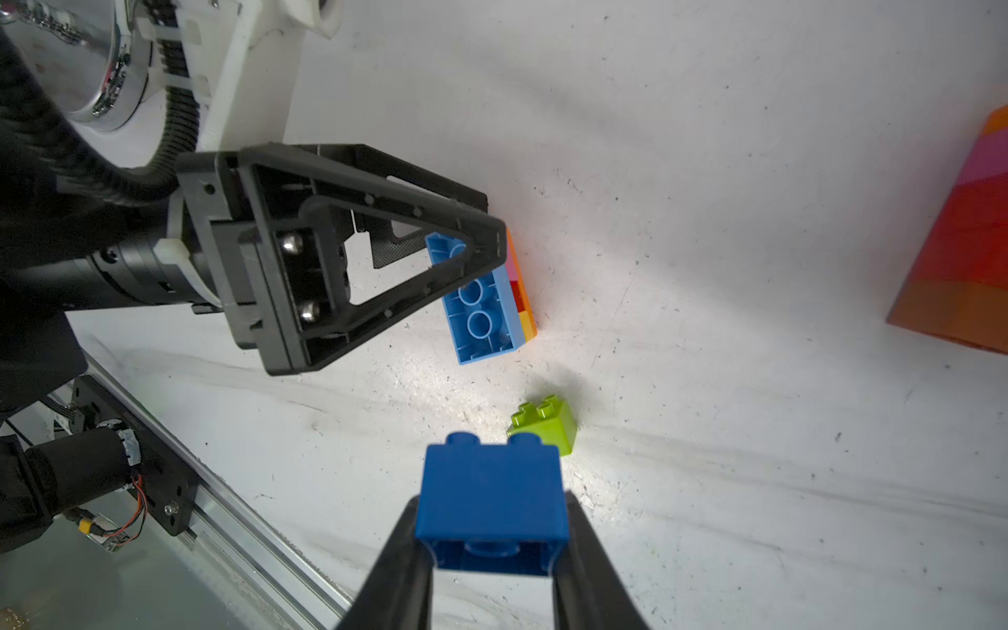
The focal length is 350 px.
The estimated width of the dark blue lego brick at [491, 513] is 3 centimeters.
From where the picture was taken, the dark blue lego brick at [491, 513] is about 7 centimeters away.
